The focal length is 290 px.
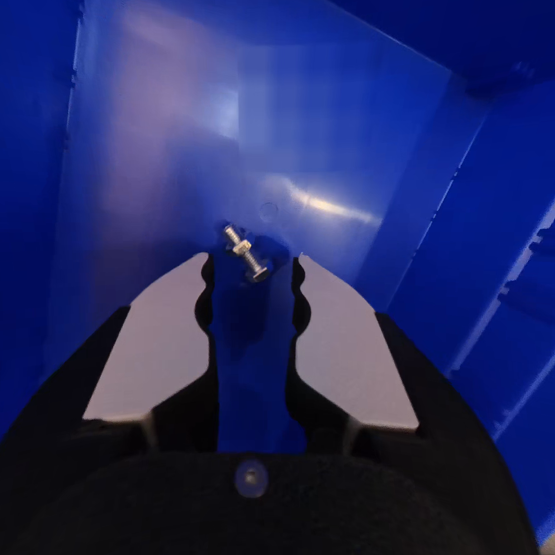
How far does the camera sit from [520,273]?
0.429 ft

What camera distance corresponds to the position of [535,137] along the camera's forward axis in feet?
0.44

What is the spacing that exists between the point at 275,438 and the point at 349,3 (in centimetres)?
24.2

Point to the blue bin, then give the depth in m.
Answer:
(22, 121), 0.086 m

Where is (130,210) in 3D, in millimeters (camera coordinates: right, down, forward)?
(-69, -31, 128)

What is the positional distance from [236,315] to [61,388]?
0.336 ft

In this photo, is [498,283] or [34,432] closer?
[34,432]

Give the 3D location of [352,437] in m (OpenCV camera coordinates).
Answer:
(0.016, 0.036, 0.065)

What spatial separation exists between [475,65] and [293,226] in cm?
10.5

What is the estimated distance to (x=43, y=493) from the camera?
4.6cm

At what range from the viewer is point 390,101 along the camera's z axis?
0.14 m

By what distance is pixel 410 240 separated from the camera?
172 millimetres

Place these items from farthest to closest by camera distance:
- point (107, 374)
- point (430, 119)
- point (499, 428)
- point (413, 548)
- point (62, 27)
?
point (430, 119) > point (499, 428) > point (62, 27) > point (107, 374) > point (413, 548)

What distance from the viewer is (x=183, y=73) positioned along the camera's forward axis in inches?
4.52

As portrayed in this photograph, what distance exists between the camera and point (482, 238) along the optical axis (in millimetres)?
144

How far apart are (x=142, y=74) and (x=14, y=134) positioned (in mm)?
53

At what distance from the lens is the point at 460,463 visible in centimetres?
5.9

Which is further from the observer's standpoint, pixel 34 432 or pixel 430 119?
pixel 430 119
